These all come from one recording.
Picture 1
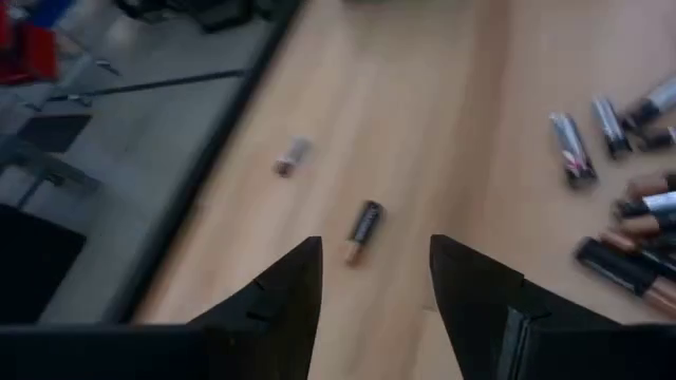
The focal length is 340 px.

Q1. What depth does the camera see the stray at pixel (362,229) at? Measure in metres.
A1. 0.25 metres

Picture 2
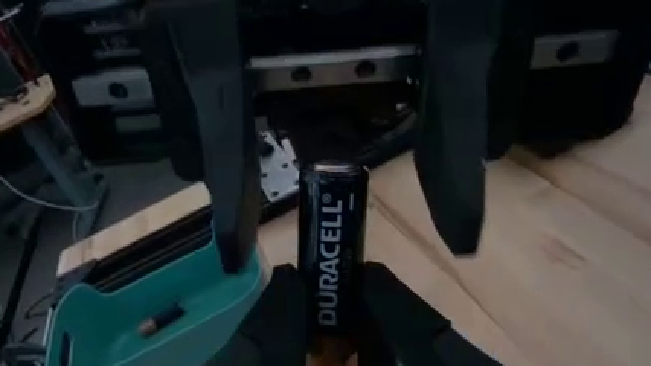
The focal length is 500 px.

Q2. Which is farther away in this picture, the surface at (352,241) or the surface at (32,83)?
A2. the surface at (32,83)

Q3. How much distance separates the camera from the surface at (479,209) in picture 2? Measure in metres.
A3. 0.10 metres

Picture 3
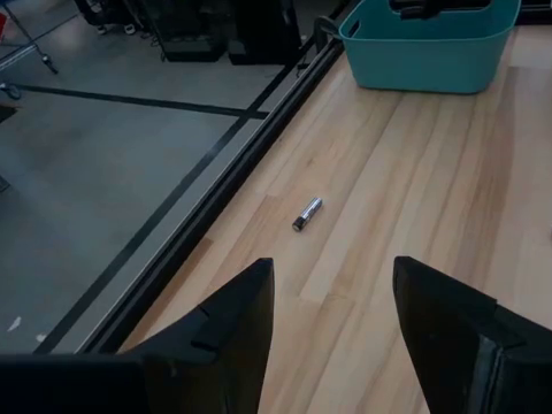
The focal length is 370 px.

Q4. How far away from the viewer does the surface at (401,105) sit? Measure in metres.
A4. 0.47 metres

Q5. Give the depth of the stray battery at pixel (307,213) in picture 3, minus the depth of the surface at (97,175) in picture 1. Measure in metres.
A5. -1.95 metres

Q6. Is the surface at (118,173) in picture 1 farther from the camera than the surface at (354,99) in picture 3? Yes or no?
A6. yes

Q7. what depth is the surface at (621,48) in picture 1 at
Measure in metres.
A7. 0.24 metres

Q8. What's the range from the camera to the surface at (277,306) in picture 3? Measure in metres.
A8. 0.33 metres

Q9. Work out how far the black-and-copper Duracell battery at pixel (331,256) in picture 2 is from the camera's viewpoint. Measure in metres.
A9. 0.09 metres

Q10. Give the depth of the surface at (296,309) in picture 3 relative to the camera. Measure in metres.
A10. 0.32 metres

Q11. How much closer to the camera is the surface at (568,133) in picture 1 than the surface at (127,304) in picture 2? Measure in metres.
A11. 0.28 metres

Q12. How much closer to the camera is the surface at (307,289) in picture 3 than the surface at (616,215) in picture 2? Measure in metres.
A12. 0.11 metres

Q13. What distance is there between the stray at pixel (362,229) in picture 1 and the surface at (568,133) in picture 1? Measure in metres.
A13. 0.15 metres

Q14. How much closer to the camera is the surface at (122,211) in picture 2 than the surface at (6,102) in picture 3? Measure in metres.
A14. 0.58 metres

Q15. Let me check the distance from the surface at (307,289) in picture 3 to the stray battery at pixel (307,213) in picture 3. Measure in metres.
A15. 0.08 metres

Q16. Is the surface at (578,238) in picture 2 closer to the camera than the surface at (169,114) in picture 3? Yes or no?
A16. yes

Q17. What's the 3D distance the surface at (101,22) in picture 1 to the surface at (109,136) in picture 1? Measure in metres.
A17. 2.20 metres

